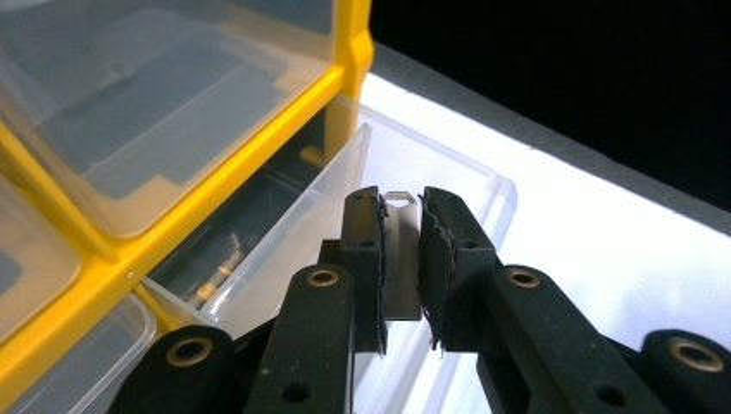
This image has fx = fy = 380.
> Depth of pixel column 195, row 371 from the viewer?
53 millimetres
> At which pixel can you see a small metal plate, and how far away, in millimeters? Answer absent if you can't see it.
column 400, row 259, 93 millimetres
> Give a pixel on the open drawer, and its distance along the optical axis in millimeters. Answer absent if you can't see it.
column 483, row 185, 175 millimetres
